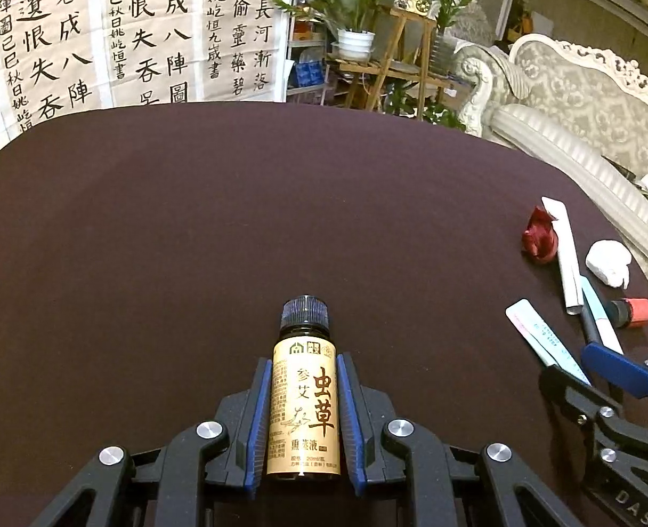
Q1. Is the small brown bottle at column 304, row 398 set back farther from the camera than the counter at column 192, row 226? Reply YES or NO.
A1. NO

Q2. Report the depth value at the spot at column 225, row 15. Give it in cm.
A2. 76.2

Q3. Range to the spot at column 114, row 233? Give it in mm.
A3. 162

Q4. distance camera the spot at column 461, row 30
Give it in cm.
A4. 241.5

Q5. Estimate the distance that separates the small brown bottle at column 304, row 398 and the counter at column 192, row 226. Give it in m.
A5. 0.120

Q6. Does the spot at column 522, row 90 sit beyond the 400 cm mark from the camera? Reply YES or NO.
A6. NO

